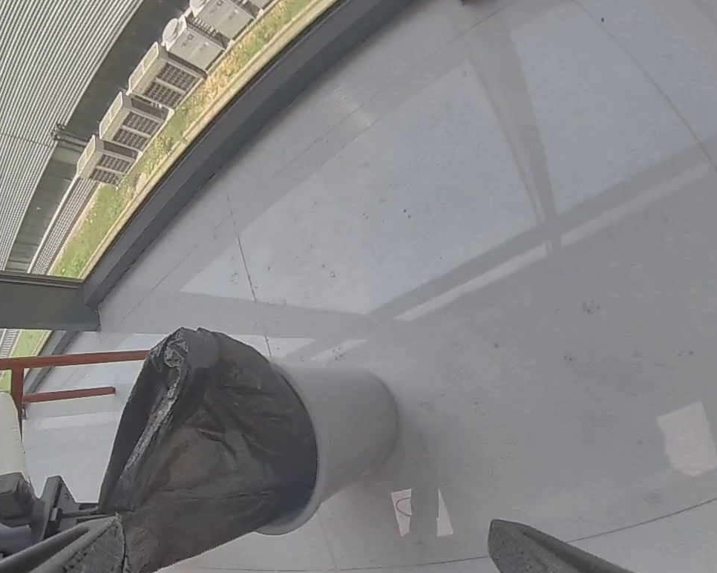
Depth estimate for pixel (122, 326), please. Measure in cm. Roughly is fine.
110 centimetres
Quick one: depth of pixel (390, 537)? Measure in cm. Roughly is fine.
57 centimetres
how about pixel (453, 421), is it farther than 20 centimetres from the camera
yes
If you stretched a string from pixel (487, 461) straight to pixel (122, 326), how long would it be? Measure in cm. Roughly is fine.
113 centimetres
